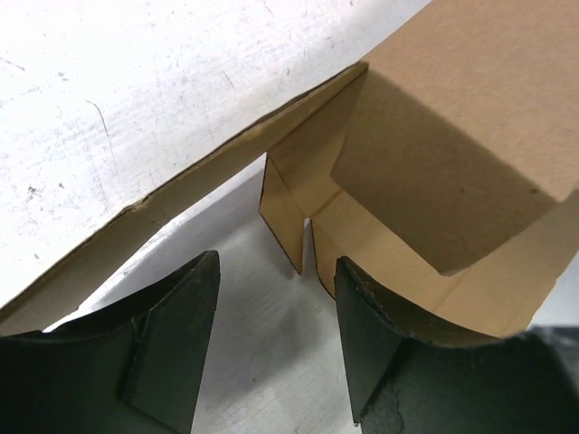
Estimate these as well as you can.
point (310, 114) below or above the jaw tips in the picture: above
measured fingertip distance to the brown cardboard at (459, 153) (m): 0.091
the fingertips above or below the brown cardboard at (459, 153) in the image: below
